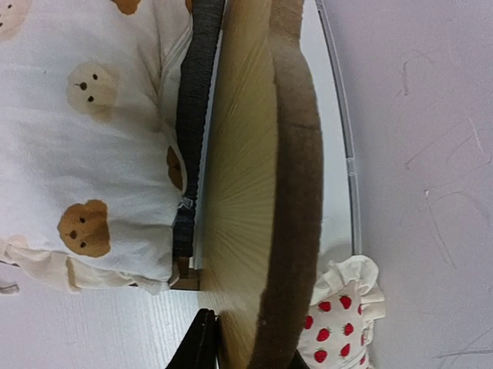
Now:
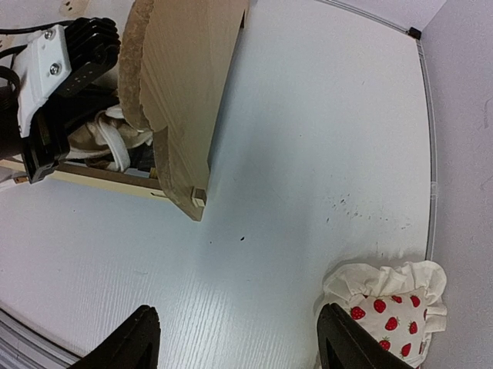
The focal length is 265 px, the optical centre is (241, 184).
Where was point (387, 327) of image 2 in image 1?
[319, 339]
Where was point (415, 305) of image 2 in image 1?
[346, 307]
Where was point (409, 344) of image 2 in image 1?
[348, 345]
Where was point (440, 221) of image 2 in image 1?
[363, 200]
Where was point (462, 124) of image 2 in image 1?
[377, 88]
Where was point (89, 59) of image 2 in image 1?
moved
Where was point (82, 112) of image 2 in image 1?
moved
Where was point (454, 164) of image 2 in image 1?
[371, 136]
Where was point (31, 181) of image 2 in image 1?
moved
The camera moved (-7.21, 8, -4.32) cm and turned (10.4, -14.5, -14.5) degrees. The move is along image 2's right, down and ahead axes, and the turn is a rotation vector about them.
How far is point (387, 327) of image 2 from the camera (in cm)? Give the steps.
In image 1: (319, 339)
Lens distortion: too large to triangulate
Estimated depth ≈ 23.9 cm
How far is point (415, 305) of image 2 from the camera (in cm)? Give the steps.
In image 1: (346, 307)
Lens distortion: too large to triangulate
Estimated depth ≈ 25.5 cm
